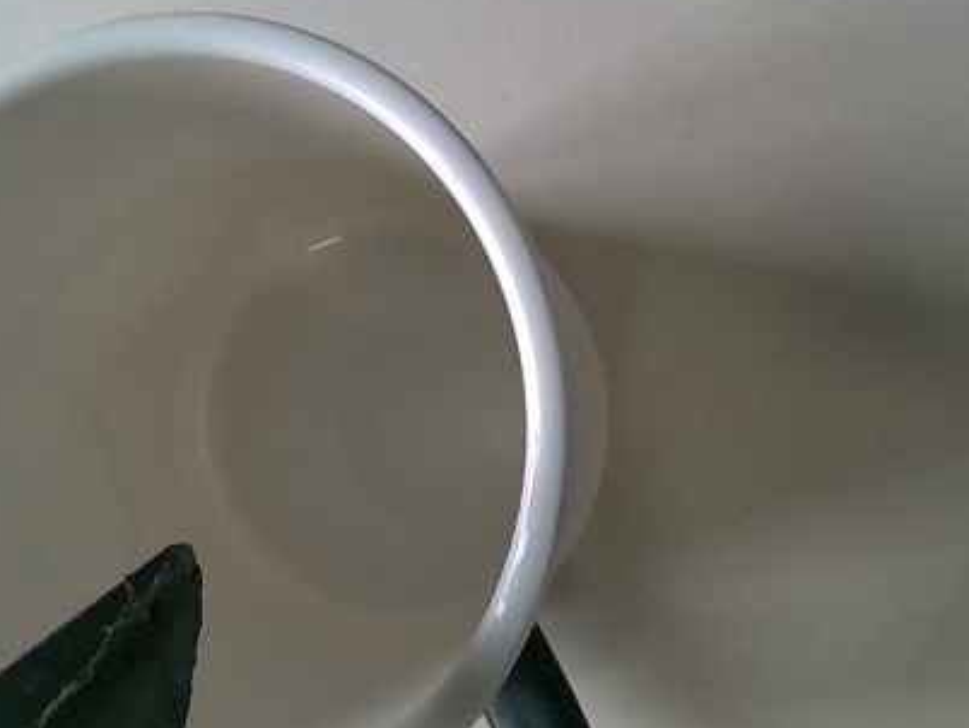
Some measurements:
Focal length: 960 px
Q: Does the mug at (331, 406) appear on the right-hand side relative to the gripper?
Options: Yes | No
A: No
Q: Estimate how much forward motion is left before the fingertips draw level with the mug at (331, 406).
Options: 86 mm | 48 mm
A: 86 mm
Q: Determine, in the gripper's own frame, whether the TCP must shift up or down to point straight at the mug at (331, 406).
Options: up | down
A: down
